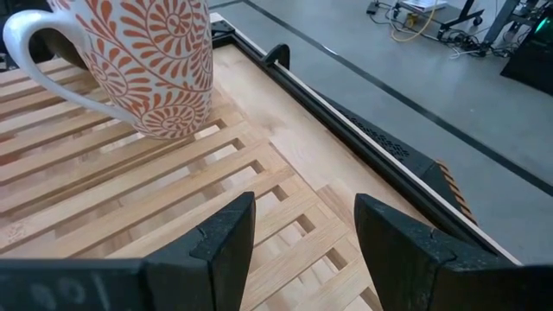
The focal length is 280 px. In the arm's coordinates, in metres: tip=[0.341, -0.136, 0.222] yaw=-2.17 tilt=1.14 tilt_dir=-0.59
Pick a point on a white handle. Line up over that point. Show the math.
White handle: at (29, 21)
Where the gripper would land: (300, 269)
Gap right in the image ≈ -0.126 m
Gap up in the image ≈ 0.070 m
Image right, in the arm's axes = (cos(yaw), sin(yaw)) = (cos(-2.17), sin(-2.17)) = (-0.564, -0.826)
Image up, in the arm's axes = (-sin(yaw), cos(yaw)) = (0.826, -0.564)
Move = gap right × image right + gap up × image up = -0.126 × (-0.564, -0.826) + 0.070 × (0.826, -0.564) = (0.129, 0.065) m
New position = tip + move = (0.341, -0.136) + (0.129, 0.065) = (0.470, -0.071) m
Length of the move = √(0.129² + 0.065²) = 0.144 m
Already lined up (within 0.02 m)? 0.144 ≥ 0.02, so no
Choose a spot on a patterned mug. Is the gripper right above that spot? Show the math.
Patterned mug: at (141, 39)
Where the gripper would land: (300, 269)
Gap right in the image ≈ -0.083 m
Gap up in the image ≈ 0.081 m
Image right, in the arm's axes = (cos(yaw), sin(yaw)) = (cos(-2.17), sin(-2.17)) = (-0.564, -0.826)
Image up, in the arm's axes = (-sin(yaw), cos(yaw)) = (0.826, -0.564)
Move = gap right × image right + gap up × image up = -0.083 × (-0.564, -0.826) + 0.081 × (0.826, -0.564) = (0.114, 0.023) m
New position = tip + move = (0.341, -0.136) + (0.114, 0.023) = (0.455, -0.113) m
Length of the move = √(0.114² + 0.023²) = 0.116 m
Lined up (within 0.02 m)? 0.116 ≥ 0.02, so no
